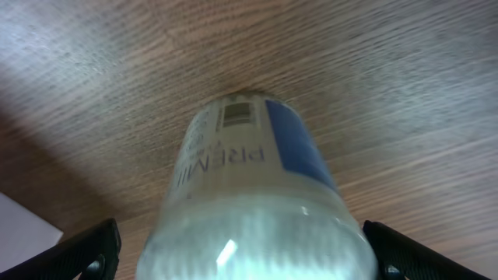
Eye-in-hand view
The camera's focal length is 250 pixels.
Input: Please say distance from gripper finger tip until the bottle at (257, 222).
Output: The bottle at (257, 222) is 31 millimeters away.
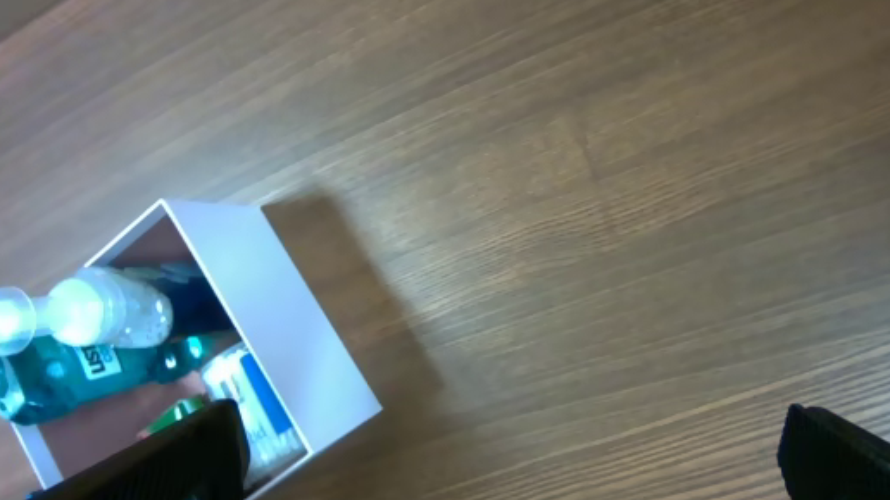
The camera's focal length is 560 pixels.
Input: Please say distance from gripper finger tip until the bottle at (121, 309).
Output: The bottle at (121, 309) is 351 millimeters away.
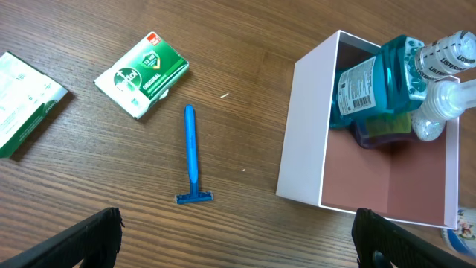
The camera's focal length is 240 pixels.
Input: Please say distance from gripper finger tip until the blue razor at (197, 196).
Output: The blue razor at (197, 196) is 191 millimeters away.
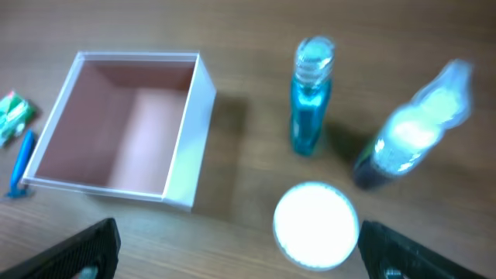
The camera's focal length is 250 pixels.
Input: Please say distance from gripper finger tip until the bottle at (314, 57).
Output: The bottle at (314, 57) is 165 millimeters away.
